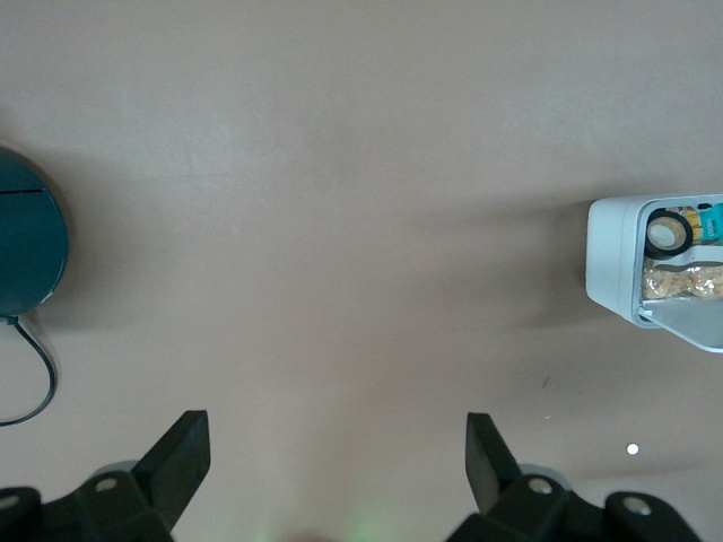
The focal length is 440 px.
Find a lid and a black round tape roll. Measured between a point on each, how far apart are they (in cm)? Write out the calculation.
Lid: pixel (694, 318), depth ≈ 46.7 cm
Black round tape roll: pixel (669, 232), depth ≈ 48.5 cm
Difference across the image ≈ 9.7 cm
Depth difference = 48.5 − 46.7 = 1.8 cm
Straight-line distance = √(difference across the image² + depth difference²) = √(9.7² + 1.8²) = 9.9 cm
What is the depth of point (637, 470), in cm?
68.4
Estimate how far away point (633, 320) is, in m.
0.501
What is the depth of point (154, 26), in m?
0.531
